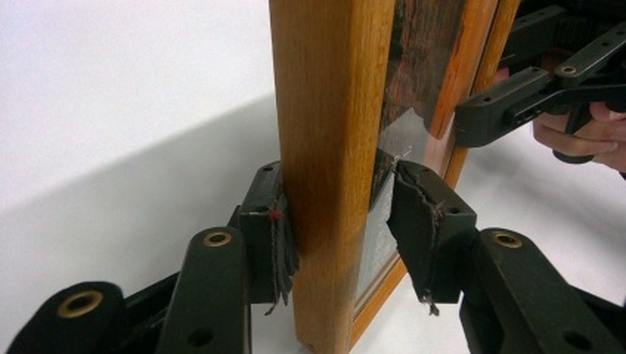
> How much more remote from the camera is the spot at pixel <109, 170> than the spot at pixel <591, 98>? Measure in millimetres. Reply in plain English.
The gap is 38 millimetres.
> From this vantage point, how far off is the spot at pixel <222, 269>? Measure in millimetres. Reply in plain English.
Roughly 62 millimetres from the viewpoint.
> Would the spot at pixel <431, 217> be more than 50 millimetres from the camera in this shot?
yep
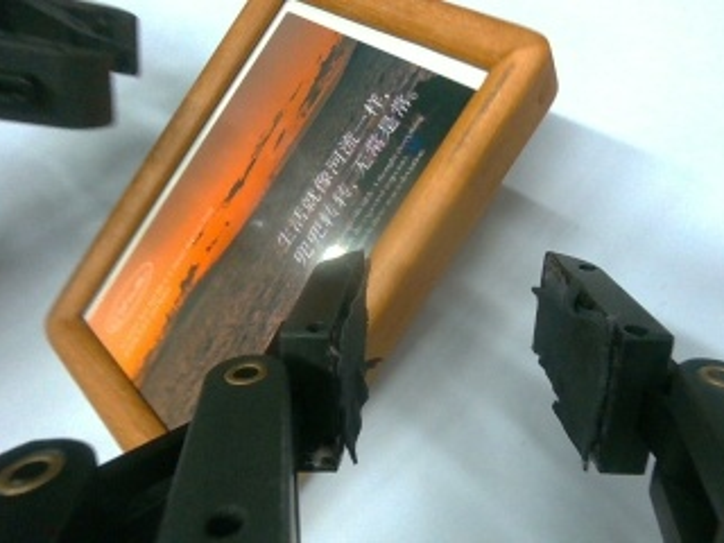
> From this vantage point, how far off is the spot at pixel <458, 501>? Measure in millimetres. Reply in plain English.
Roughly 140 millimetres from the viewpoint.
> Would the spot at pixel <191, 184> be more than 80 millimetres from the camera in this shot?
yep
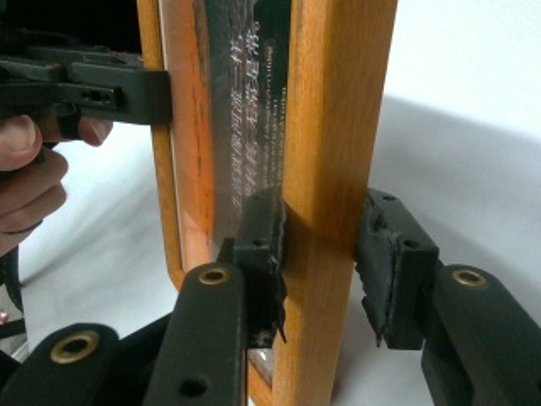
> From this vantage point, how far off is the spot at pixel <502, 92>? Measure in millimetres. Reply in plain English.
Roughly 198 millimetres from the viewpoint.
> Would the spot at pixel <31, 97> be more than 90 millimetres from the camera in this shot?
yep
